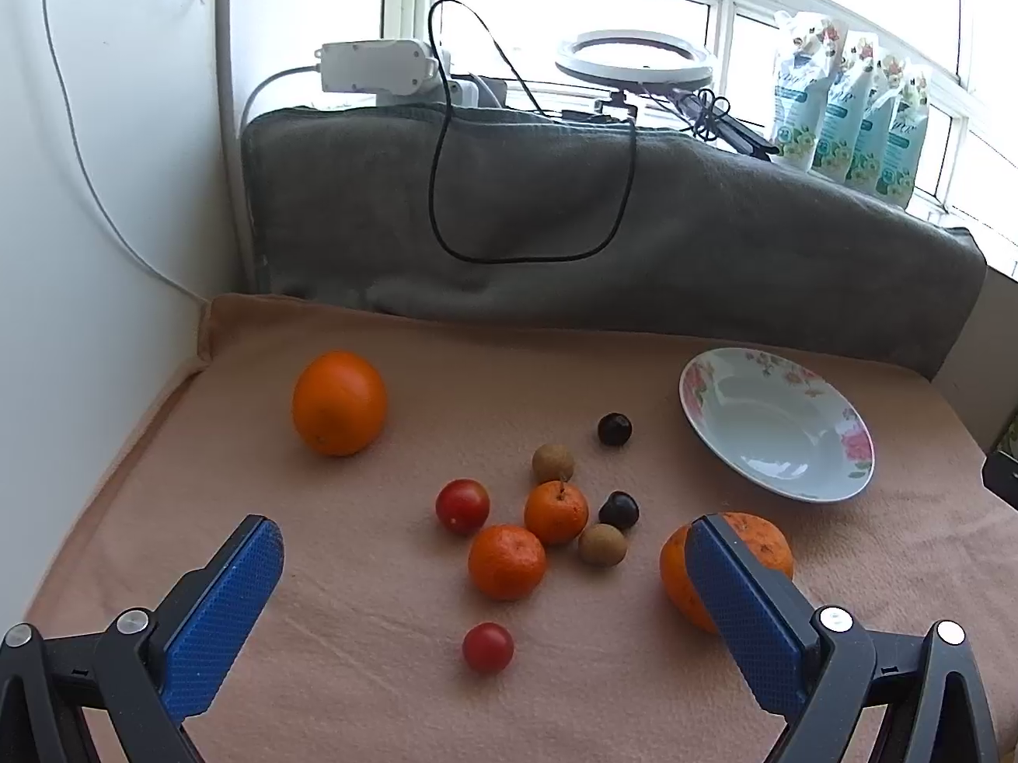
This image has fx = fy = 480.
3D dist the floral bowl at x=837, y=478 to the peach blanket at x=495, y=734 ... 11.6 in
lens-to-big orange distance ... 11.4 in
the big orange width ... 2.5 in
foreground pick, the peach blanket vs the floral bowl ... the peach blanket
